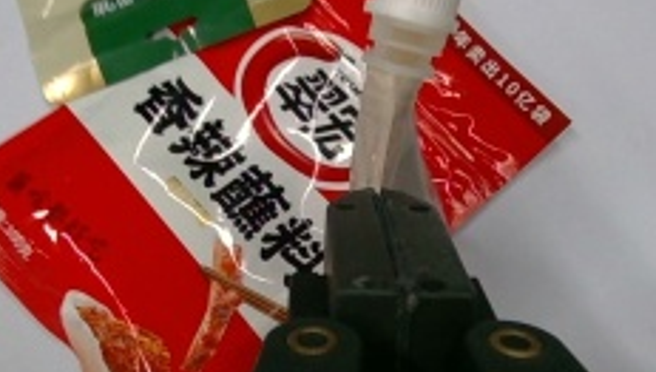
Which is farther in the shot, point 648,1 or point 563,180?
point 648,1

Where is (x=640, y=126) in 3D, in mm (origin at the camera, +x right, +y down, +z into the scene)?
(140, -27, 280)

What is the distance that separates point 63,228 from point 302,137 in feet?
0.35

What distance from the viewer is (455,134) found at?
0.894 ft

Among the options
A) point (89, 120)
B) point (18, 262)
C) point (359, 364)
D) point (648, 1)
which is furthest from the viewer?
point (648, 1)

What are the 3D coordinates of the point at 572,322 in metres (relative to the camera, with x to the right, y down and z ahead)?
(0.100, 0.056, 0.255)

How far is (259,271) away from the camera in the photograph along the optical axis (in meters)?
0.24

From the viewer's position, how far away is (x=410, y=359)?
0.08 meters

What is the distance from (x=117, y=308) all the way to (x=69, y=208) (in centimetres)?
4.5

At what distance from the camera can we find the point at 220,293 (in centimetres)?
23.9

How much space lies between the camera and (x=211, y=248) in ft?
0.80

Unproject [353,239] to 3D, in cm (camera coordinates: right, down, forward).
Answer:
(0.4, 0.9, 10.1)

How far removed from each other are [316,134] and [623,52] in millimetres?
149

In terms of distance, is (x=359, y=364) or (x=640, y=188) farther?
(x=640, y=188)

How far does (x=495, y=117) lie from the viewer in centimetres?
27.3

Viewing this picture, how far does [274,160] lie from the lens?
266 millimetres

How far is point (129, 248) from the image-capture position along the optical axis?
241 millimetres

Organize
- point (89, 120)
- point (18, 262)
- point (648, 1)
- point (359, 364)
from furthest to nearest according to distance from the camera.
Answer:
point (648, 1), point (89, 120), point (18, 262), point (359, 364)

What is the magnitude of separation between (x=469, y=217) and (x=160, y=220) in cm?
13.0

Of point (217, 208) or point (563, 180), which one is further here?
point (563, 180)

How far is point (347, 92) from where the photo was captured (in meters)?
0.28

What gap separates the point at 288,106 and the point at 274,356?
0.698 feet
